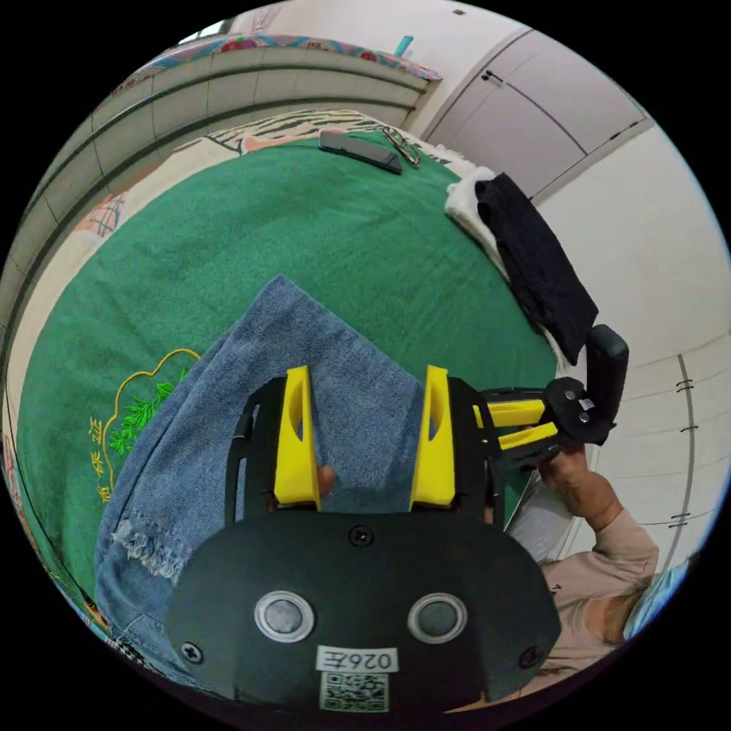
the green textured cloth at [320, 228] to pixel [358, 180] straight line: 17cm
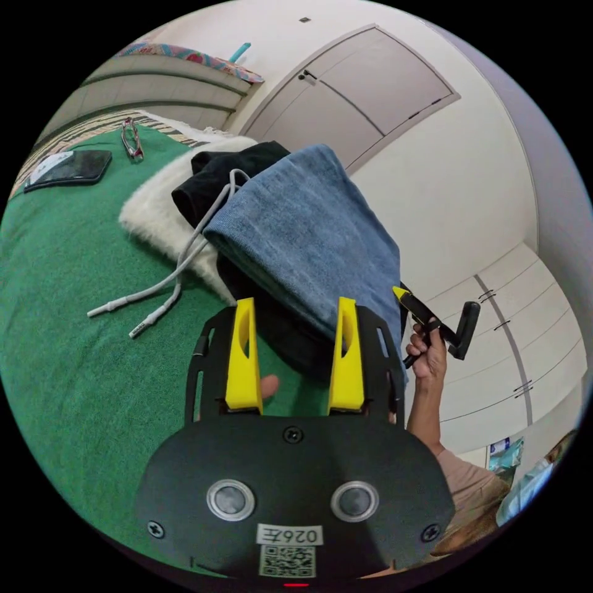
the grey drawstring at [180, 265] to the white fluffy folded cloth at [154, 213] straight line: 8cm
